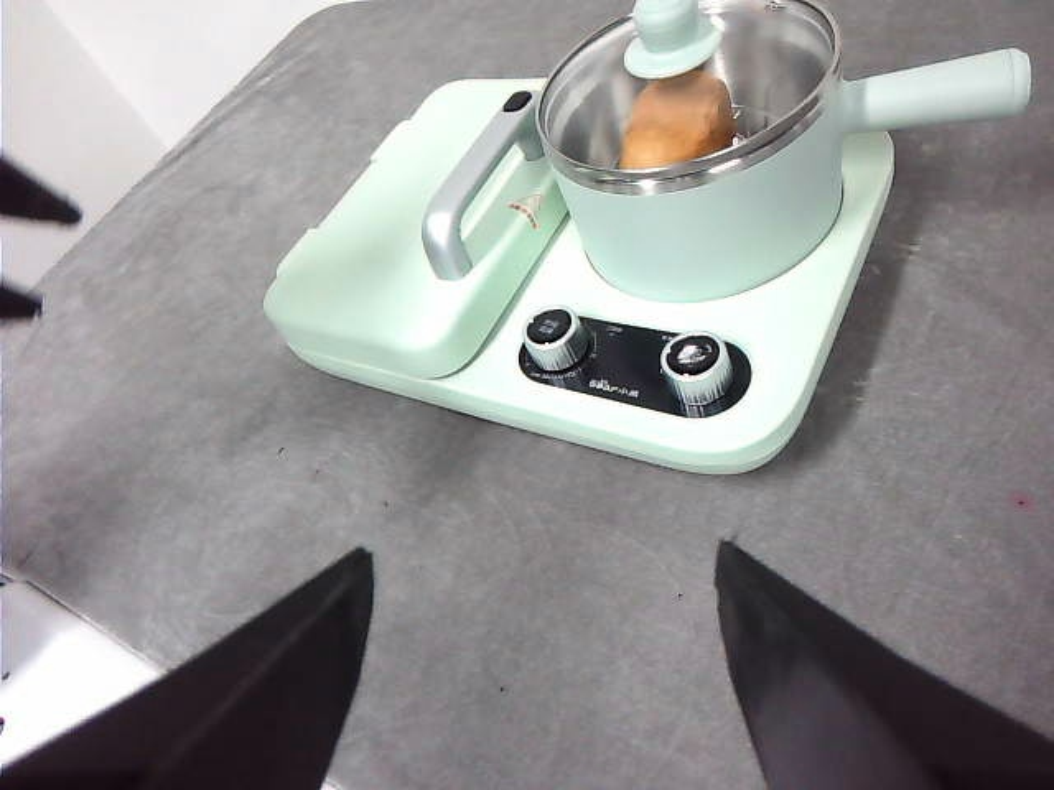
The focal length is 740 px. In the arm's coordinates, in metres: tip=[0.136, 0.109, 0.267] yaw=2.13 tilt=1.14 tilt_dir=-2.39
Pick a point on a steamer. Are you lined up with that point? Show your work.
Steamer: at (708, 216)
Spot straight below the gripper: below the picture
Gap right in the picture ≈ 0.038 m
Gap up in the picture ≈ 0.249 m
Picture right, in the arm's axes = (cos(yaw), sin(yaw)) = (cos(2.13), sin(2.13)) = (-0.531, 0.848)
Picture up, in the arm's axes = (-sin(yaw), cos(yaw)) = (-0.848, -0.531)
Move = gap right × picture right + gap up × picture up = 0.038 × (-0.531, 0.848) + 0.249 × (-0.848, -0.531) = (-0.231, -0.100) m
Goal = tip + move = (0.136, 0.109) + (-0.231, -0.100) = (-0.095, 0.009) m
Length of the move = √((-0.231)² + (-0.100)²) = 0.252 m
Lined up (within 0.02 m)? 0.252 ≥ 0.02, so no
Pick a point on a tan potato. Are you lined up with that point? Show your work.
Tan potato: at (676, 120)
Spot straight below the gripper: below the picture
Gap right in the picture ≈ 0.033 m
Gap up in the picture ≈ 0.300 m
Picture right, in the arm's axes = (cos(yaw), sin(yaw)) = (cos(2.13), sin(2.13)) = (-0.531, 0.848)
Picture up, in the arm's axes = (-sin(yaw), cos(yaw)) = (-0.848, -0.531)
Move = gap right × picture right + gap up × picture up = 0.033 × (-0.531, 0.848) + 0.300 × (-0.848, -0.531) = (-0.272, -0.131) m
Goal = tip + move = (0.136, 0.109) + (-0.272, -0.131) = (-0.136, -0.022) m
Length of the move = √((-0.272)² + (-0.131)²) = 0.302 m
Lined up (within 0.02 m)? 0.302 ≥ 0.02, so no
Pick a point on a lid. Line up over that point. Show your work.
Lid: at (758, 68)
Spot straight below the gripper: below the picture
Gap right in the picture ≈ 0.080 m
Gap up in the picture ≈ 0.338 m
Picture right, in the arm's axes = (cos(yaw), sin(yaw)) = (cos(2.13), sin(2.13)) = (-0.531, 0.848)
Picture up, in the arm's axes = (-sin(yaw), cos(yaw)) = (-0.848, -0.531)
Move = gap right × picture right + gap up × picture up = 0.080 × (-0.531, 0.848) + 0.338 × (-0.848, -0.531) = (-0.329, -0.112) m
Goal = tip + move = (0.136, 0.109) + (-0.329, -0.112) = (-0.193, -0.003) m
Length of the move = √((-0.329)² + (-0.112)²) = 0.348 m
Lined up already (within 0.02 m)? 0.348 ≥ 0.02, so no
